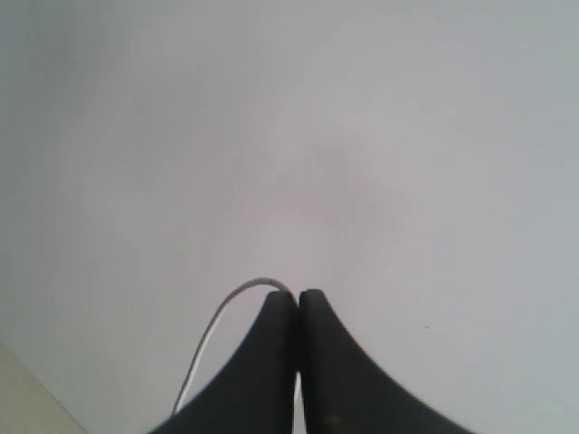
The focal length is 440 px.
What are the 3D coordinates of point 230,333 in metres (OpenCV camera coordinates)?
(-0.086, 0.199, 0.662)

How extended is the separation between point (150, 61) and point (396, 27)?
14.60 inches

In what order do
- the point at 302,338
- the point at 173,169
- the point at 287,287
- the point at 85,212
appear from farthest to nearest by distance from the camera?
the point at 85,212 → the point at 173,169 → the point at 287,287 → the point at 302,338

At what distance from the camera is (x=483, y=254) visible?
51.4 cm

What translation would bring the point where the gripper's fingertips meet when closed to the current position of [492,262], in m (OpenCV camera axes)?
(0.231, 0.039, 0.391)

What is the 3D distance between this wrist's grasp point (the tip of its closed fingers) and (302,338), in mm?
19

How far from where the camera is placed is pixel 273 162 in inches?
24.12

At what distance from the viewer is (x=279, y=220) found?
616 mm

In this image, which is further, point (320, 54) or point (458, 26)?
point (320, 54)

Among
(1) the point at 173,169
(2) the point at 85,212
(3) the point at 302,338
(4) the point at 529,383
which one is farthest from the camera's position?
(2) the point at 85,212

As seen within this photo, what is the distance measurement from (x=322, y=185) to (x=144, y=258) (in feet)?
1.07

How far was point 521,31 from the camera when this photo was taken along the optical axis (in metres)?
0.48

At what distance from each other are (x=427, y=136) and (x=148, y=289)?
0.48 m

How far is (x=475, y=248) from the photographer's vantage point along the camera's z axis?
1.695ft

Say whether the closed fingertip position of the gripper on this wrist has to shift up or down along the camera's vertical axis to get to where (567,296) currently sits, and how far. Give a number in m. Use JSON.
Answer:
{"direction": "down", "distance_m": 0.071}

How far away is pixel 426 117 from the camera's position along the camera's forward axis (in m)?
0.53

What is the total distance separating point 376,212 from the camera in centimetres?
56.0

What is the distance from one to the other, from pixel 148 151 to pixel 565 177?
0.56 m

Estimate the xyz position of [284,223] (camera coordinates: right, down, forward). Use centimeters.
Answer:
(-0.5, 3.4, 61.3)

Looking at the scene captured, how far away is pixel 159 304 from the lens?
0.71 m

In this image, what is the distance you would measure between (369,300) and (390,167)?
0.563ft

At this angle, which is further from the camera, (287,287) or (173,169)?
(173,169)

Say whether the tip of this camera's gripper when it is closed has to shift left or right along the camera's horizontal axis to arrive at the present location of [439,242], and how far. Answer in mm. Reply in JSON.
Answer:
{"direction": "right", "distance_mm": 178}

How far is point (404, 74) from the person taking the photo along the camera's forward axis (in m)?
0.53

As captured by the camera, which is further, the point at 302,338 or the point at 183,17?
the point at 183,17

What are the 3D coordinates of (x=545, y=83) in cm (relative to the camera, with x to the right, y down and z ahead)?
(27.3, -12.2, 47.6)

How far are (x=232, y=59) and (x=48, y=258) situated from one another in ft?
1.64
